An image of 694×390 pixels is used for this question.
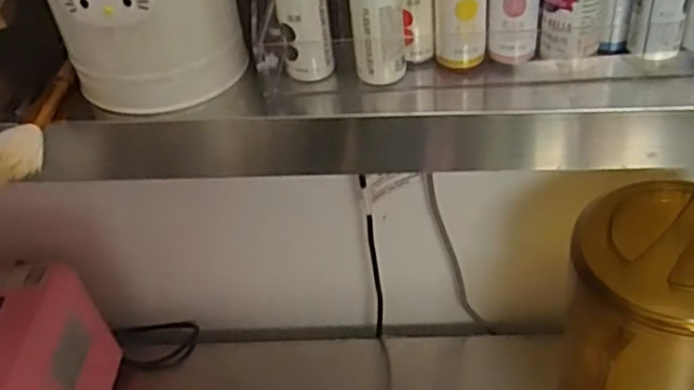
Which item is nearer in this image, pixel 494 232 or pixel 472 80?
pixel 472 80

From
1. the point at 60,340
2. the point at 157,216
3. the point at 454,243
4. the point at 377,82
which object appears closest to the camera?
the point at 377,82

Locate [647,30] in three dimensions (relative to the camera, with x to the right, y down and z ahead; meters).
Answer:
(0.146, -0.080, 0.320)

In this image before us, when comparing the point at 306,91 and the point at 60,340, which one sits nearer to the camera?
the point at 306,91

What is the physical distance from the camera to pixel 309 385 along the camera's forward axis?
3.244 ft

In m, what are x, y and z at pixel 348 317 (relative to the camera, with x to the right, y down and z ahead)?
(0.003, 0.176, 0.977)

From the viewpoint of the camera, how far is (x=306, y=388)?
0.990 meters

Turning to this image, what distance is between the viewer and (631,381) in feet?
2.005

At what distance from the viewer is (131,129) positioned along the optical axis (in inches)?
14.73

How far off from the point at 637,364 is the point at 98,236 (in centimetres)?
64.5

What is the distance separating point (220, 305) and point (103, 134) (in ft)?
2.046

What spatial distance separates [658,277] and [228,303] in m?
0.613

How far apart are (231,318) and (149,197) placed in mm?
209

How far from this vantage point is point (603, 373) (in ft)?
1.762

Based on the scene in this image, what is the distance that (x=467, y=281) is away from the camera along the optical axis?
85.5 centimetres

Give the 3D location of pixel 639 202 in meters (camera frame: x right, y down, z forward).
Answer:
(0.257, 0.007, 0.577)

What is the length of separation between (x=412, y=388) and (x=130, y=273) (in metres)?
0.433

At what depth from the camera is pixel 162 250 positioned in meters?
0.919

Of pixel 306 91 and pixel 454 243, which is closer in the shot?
pixel 306 91

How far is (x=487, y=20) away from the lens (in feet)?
1.114

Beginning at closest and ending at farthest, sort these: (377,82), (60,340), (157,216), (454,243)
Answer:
(377,82)
(60,340)
(454,243)
(157,216)

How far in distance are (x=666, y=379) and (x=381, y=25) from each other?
0.460 m

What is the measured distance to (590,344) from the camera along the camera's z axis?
1.821 ft
